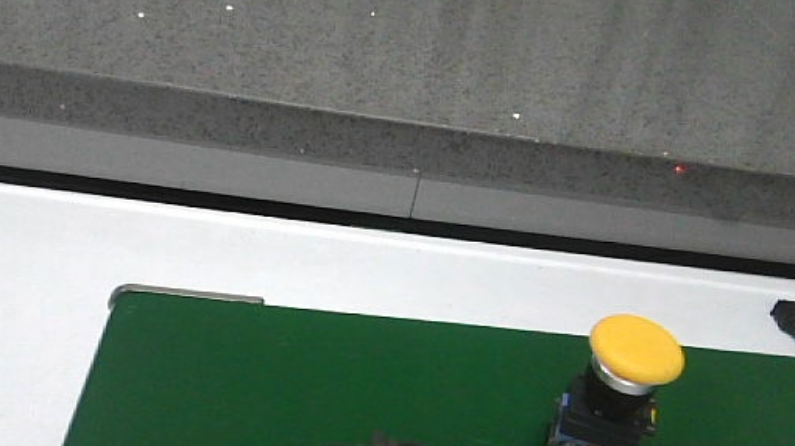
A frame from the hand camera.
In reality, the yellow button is 4 centimeters wide.
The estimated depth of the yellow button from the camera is 32 centimeters.
